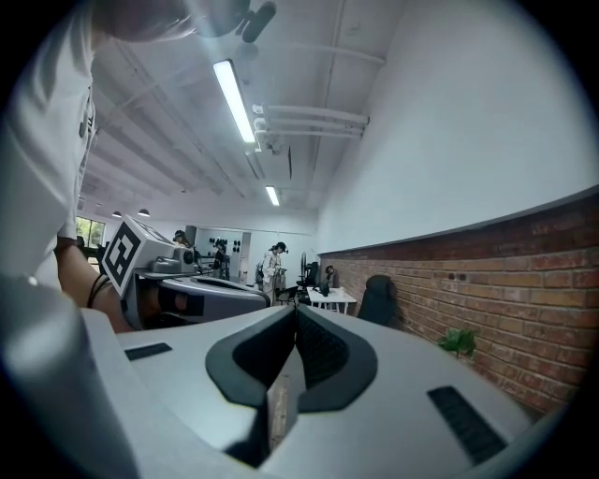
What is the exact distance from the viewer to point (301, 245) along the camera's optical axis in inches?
201.34

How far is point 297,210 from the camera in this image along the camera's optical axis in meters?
5.297

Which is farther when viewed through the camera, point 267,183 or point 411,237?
point 267,183

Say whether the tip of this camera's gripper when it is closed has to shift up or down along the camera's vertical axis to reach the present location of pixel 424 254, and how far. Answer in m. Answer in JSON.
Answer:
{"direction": "down", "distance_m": 0.067}

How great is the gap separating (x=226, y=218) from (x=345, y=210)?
482.9 cm

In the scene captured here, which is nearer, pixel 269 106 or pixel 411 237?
pixel 411 237

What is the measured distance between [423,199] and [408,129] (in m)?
0.529

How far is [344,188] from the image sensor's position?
2203mm

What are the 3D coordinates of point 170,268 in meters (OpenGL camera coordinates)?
(-0.156, -0.039, -0.132)

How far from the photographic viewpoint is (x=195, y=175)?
3509 millimetres

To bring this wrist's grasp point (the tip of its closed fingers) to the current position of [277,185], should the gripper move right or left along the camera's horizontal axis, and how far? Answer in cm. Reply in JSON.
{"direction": "left", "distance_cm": 56.1}

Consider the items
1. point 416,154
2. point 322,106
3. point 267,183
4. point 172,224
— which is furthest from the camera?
point 172,224

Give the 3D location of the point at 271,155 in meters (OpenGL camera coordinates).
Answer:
(-0.487, 1.366, -2.180)

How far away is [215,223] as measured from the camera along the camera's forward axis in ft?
16.960

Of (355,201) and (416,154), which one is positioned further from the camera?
(355,201)

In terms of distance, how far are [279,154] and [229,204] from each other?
4044 mm

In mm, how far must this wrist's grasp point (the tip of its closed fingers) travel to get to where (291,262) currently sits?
5002

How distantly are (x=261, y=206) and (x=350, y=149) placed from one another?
161.10 inches

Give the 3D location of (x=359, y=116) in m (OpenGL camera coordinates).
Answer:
(0.673, 1.358, -1.241)

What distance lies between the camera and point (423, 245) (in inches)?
30.27

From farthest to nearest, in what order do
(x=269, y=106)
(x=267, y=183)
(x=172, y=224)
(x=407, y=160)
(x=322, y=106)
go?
(x=172, y=224), (x=267, y=183), (x=322, y=106), (x=269, y=106), (x=407, y=160)

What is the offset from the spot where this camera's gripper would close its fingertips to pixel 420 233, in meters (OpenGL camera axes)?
(0.702, 0.068, -0.563)

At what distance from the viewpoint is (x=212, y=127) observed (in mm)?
2010

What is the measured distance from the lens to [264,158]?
88.96 inches

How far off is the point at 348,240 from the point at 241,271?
5019 millimetres

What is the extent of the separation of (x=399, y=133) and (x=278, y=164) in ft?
6.814

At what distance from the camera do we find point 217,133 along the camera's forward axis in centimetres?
216.6
